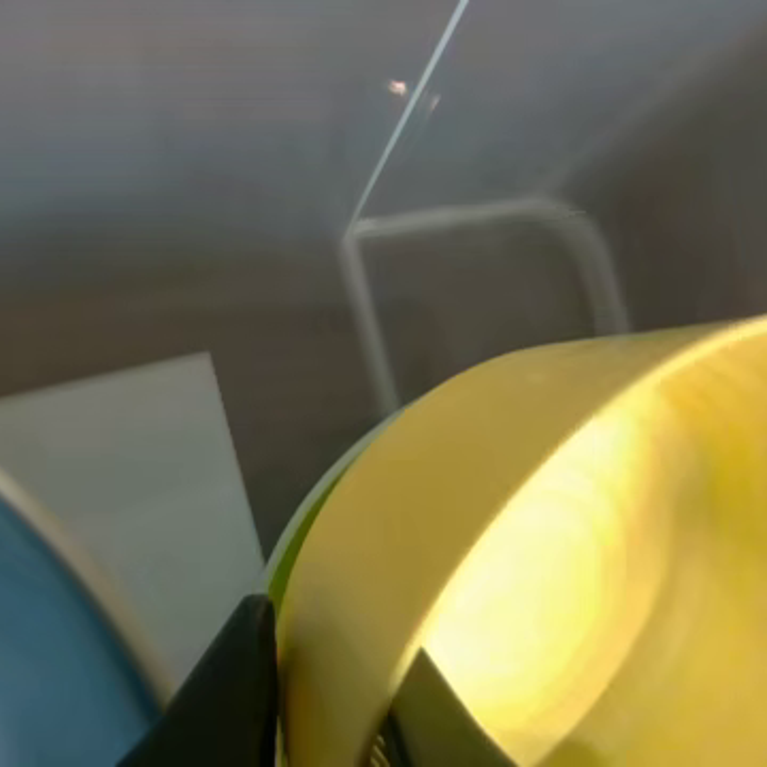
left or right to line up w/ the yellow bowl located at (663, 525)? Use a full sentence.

Compared with the jaws, the yellow bowl is off to the right.

